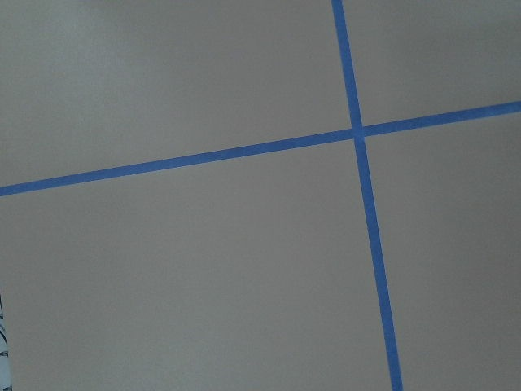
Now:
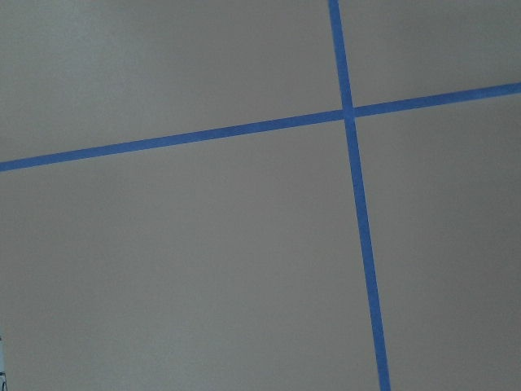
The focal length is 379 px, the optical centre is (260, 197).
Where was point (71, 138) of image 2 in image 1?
[77, 161]
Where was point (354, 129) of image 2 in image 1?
[364, 148]
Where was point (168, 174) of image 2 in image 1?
[175, 196]
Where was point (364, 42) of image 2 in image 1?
[372, 61]
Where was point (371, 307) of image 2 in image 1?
[385, 329]
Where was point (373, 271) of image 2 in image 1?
[386, 293]
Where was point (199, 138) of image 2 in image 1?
[206, 160]
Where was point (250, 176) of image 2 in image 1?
[259, 197]
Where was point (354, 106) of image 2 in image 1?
[363, 125]
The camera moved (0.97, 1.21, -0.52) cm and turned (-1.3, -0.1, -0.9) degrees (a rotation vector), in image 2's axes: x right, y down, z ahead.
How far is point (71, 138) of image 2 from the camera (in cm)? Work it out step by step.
Same point in image 1: (77, 161)
Lens distortion: small
With the camera's turn undone = (77, 161) rotated by (1.3, 0.1, 0.9) degrees = (78, 149)
Disparity in y = 149 - 138 = 11 px
Pixels from centre = 149 - 197 = -48 px
Depth = (focal length * move down - pixels from centre * move ahead) / disparity = (379 * 1.21 - (-48) * (-0.52)) / 11 = (458.59 - 24.96) / 11 = 433.63 / 11 = 39.4 cm
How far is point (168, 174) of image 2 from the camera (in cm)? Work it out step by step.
Same point in image 1: (175, 196)
Lens distortion: small
With the camera's turn undone = (175, 196) rotated by (1.3, 0.1, 0.9) degrees = (176, 186)
Disparity in y = 186 - 174 = 12 px
Pixels from centre = 186 - 197 = -11 px
Depth = (focal length * move down - pixels from centre * move ahead) / disparity = (379 * 1.21 - (-11) * (-0.52)) / 12 = (458.59 - 5.72) / 12 = 452.87 / 12 = 37.7 cm
